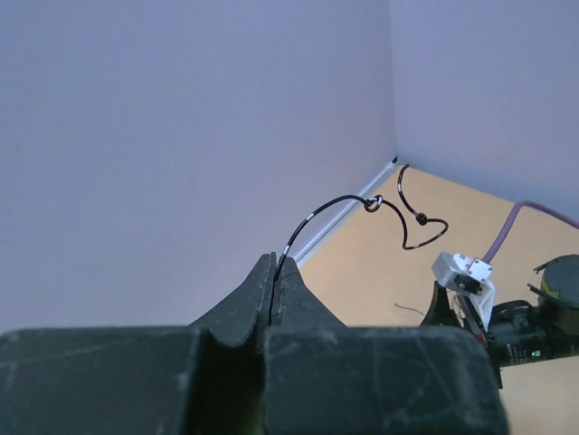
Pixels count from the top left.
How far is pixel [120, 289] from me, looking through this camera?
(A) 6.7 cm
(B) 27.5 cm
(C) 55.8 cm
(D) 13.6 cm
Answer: C
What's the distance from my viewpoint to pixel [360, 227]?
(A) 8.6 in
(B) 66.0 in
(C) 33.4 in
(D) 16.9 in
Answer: C
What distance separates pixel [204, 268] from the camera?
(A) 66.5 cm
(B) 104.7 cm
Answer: A
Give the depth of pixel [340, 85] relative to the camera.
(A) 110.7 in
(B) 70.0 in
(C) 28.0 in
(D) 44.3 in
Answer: C
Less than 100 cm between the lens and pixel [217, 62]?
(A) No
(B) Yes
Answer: B
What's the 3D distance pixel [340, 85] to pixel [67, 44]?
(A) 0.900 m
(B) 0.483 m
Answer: B
